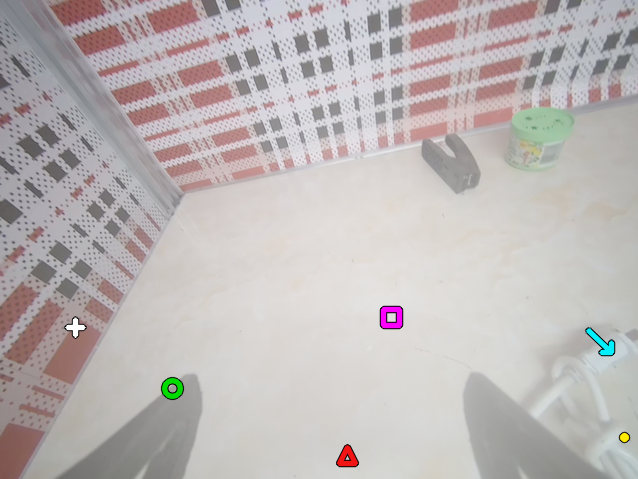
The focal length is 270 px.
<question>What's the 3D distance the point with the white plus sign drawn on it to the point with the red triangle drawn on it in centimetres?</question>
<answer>The Euclidean distance from the point with the white plus sign drawn on it to the point with the red triangle drawn on it measures 39.6 cm.</answer>
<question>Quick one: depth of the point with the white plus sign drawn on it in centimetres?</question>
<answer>From the viewpoint of this photo, the point with the white plus sign drawn on it is 38.4 cm away.</answer>
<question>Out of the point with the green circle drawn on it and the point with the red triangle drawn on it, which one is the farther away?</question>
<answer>When the point with the green circle drawn on it and the point with the red triangle drawn on it are compared by camera distance, the farther is the point with the red triangle drawn on it.</answer>
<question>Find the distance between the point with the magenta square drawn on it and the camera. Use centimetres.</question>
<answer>The distance from the camera to the point with the magenta square drawn on it is 26.7 cm.</answer>
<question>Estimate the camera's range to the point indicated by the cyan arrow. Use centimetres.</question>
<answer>The image puts the point indicated by the cyan arrow at a depth of 19.1 cm.</answer>
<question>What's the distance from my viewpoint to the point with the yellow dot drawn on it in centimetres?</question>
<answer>The depth of the point with the yellow dot drawn on it is 17.2 cm.</answer>
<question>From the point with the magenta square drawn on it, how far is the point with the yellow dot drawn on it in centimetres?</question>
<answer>Between the point with the magenta square drawn on it and the point with the yellow dot drawn on it, the distance is 17.2 cm.</answer>
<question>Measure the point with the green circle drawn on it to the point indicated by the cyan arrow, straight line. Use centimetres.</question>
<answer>The Euclidean distance from the point with the green circle drawn on it to the point indicated by the cyan arrow measures 28.7 cm.</answer>
